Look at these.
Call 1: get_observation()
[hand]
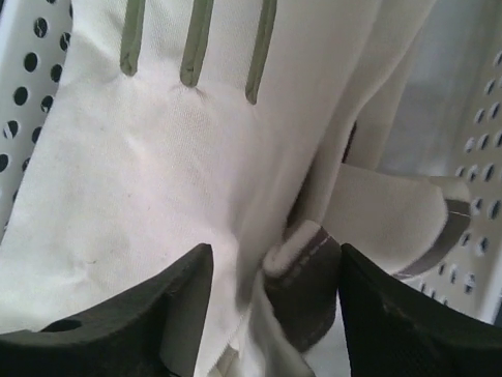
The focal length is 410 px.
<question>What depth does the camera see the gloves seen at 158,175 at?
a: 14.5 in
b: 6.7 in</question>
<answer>b</answer>
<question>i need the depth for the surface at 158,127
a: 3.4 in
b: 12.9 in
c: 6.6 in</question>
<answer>c</answer>
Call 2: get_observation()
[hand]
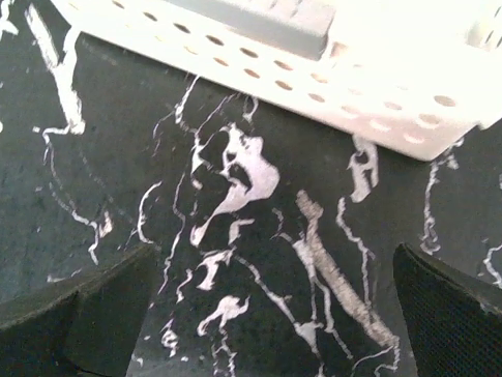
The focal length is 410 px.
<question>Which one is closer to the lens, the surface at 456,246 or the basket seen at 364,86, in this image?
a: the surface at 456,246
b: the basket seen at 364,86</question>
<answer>b</answer>
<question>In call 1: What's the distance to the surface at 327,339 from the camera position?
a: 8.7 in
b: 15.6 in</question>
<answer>a</answer>
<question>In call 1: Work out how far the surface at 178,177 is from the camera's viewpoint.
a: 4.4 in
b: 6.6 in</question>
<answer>b</answer>
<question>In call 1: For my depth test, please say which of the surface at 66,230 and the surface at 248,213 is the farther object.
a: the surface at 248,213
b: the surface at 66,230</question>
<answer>b</answer>
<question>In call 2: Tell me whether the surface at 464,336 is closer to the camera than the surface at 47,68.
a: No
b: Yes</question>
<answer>b</answer>
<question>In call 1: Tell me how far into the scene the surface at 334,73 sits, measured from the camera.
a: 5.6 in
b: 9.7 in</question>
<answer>a</answer>
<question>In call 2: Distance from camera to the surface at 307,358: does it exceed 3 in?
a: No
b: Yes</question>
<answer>b</answer>
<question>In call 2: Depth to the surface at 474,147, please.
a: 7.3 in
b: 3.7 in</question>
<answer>a</answer>
